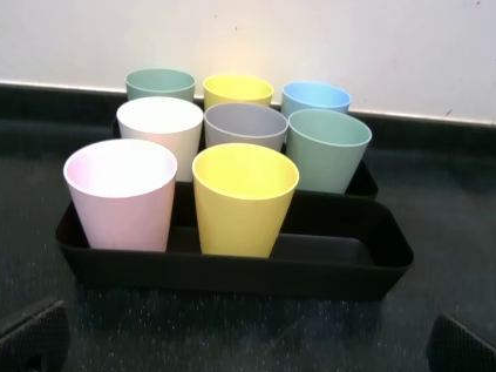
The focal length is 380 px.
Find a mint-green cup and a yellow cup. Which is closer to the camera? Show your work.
Mint-green cup: pixel (172, 80), depth: about 44.4 cm
Yellow cup: pixel (245, 175), depth: about 30.7 cm
Comparison: 30.7 < 44.4
Closer: yellow cup
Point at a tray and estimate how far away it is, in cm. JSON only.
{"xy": [347, 238], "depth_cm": 35.6}
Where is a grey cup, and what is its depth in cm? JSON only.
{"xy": [240, 122], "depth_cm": 37.1}
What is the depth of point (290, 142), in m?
0.343
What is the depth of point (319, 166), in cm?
33.4
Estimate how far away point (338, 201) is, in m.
0.332
